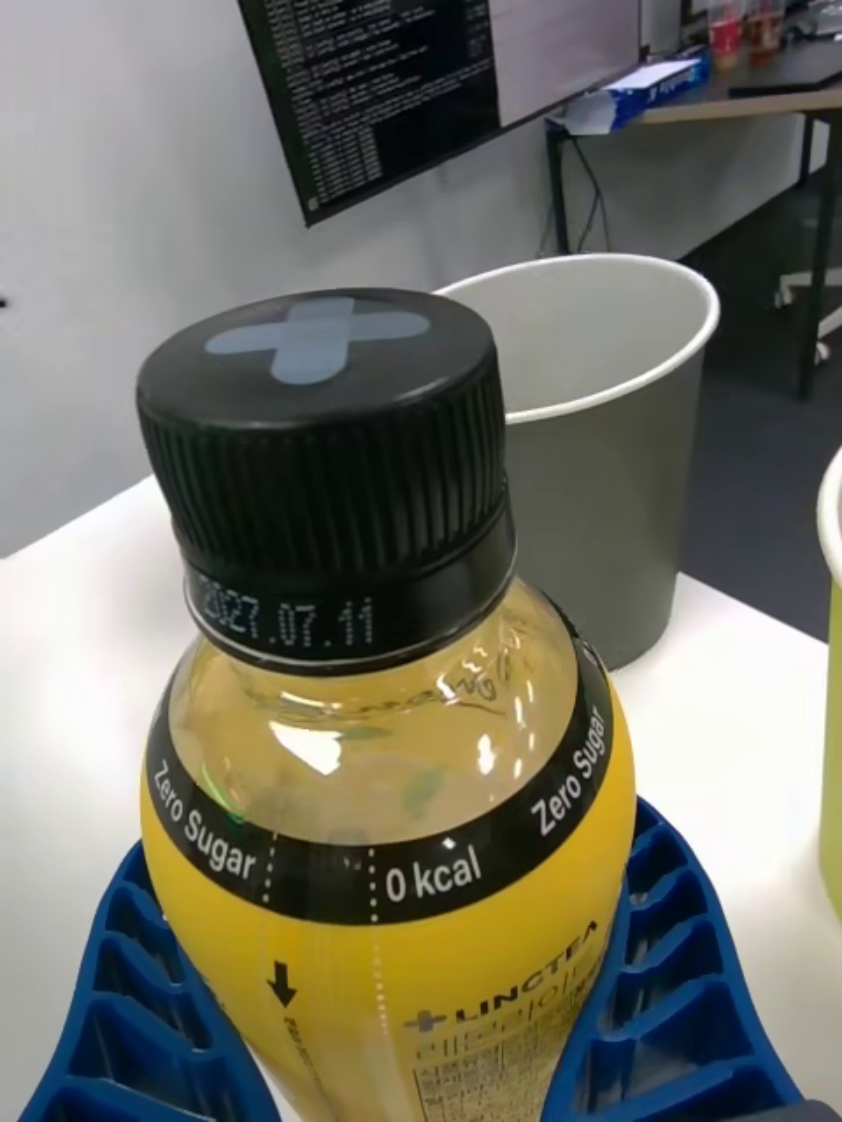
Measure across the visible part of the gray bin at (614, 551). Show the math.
Real size ≈ 25.5 cm
Opposite edges: (569, 257), (668, 616)
Size in the image = √((668 − 569)² + (616 − 257)²) = 372 px
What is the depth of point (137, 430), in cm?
164.5
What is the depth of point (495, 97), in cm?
152.2
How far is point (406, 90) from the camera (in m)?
1.383
